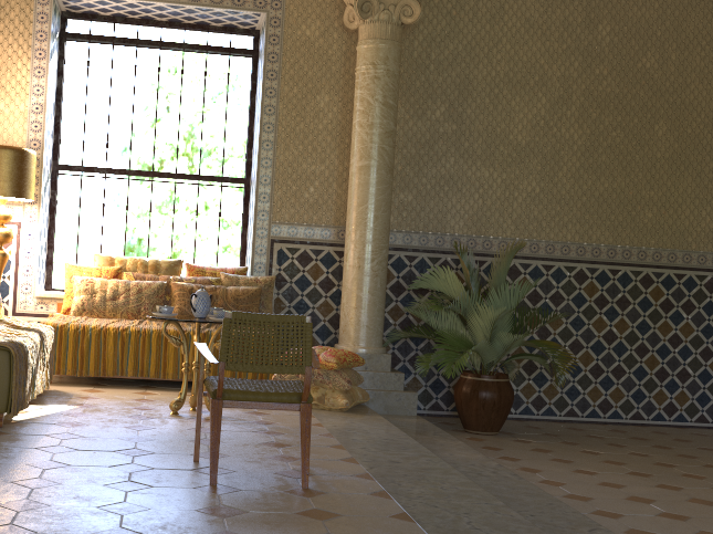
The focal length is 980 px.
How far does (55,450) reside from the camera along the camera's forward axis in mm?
7465

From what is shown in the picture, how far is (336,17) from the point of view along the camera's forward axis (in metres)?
13.4

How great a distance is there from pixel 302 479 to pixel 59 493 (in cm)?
167

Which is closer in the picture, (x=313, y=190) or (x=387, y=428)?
(x=387, y=428)

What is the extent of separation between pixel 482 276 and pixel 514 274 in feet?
1.52

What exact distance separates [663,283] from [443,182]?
353 centimetres

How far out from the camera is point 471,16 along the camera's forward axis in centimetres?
1376

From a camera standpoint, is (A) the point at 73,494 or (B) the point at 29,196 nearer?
(A) the point at 73,494

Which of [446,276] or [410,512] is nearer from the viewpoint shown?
[410,512]

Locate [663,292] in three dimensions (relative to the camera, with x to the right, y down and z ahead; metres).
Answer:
(4.38, 0.37, 14.30)

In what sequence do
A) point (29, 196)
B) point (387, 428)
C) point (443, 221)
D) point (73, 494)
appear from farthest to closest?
point (443, 221), point (29, 196), point (387, 428), point (73, 494)

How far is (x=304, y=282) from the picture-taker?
13315 millimetres

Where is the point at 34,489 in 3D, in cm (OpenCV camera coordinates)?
(-207, 143, 616)

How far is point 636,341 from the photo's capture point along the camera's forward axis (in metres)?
14.2

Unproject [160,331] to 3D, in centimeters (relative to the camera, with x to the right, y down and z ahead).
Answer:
(-236, 77, 1168)

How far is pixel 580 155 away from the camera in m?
14.1

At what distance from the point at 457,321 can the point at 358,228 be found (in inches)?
67.8

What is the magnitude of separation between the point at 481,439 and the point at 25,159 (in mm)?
6471

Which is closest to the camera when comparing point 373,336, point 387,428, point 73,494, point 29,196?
point 73,494

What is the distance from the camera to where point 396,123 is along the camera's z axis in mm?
12770

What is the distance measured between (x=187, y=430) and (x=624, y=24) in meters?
9.00

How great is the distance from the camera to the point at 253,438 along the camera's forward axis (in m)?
8.67

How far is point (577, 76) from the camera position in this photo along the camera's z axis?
14.1m
